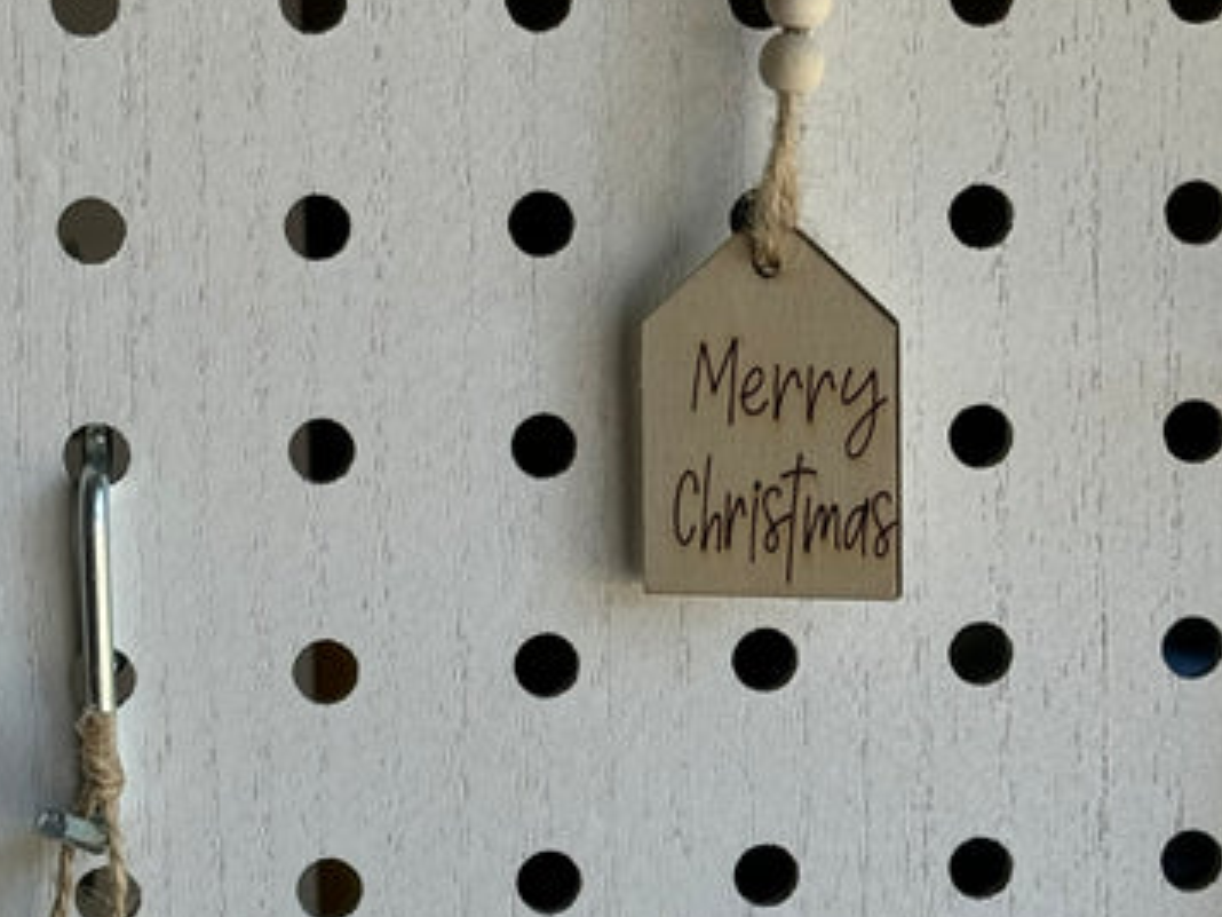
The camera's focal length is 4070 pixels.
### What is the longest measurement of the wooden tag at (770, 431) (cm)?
4.1

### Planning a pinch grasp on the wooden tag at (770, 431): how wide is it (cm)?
2.9

